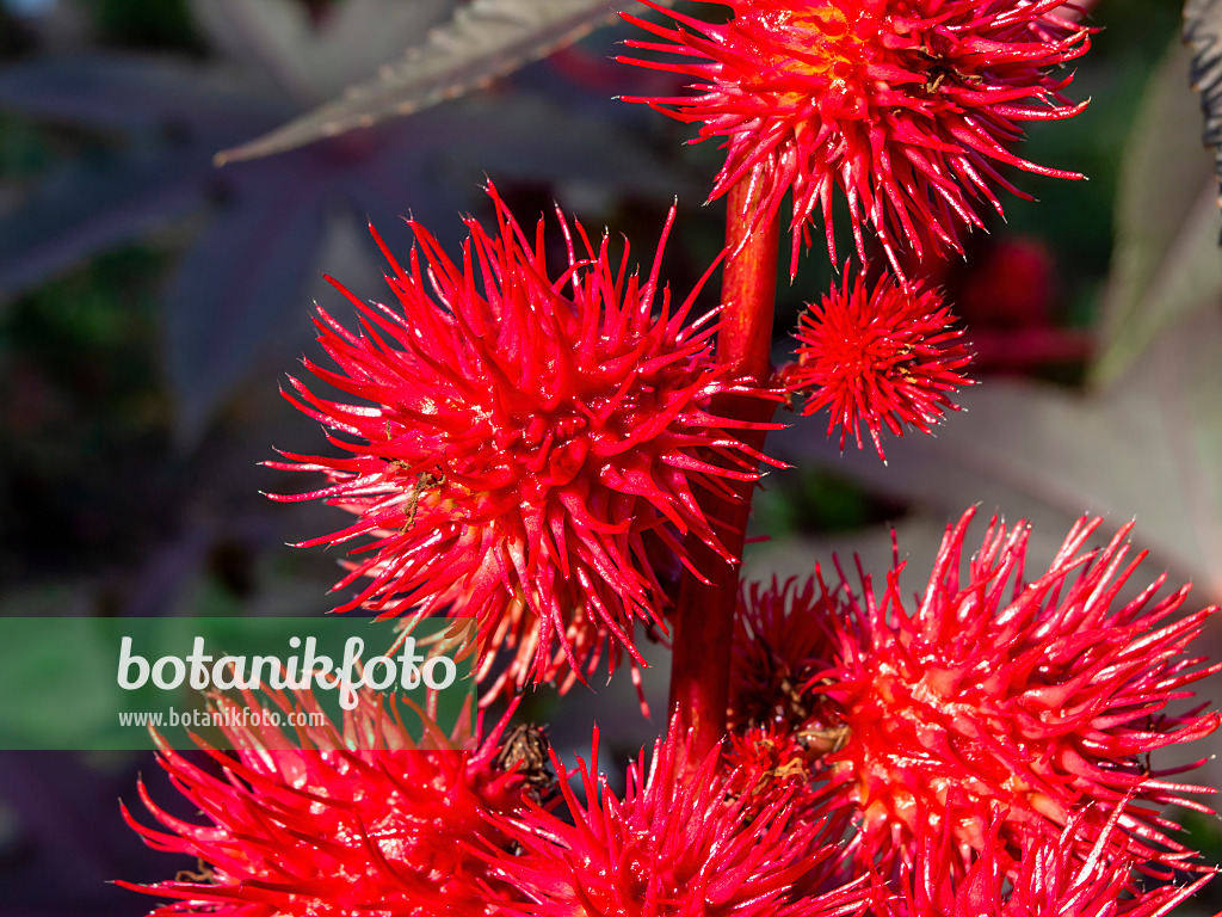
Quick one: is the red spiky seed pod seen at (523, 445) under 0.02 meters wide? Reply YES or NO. NO
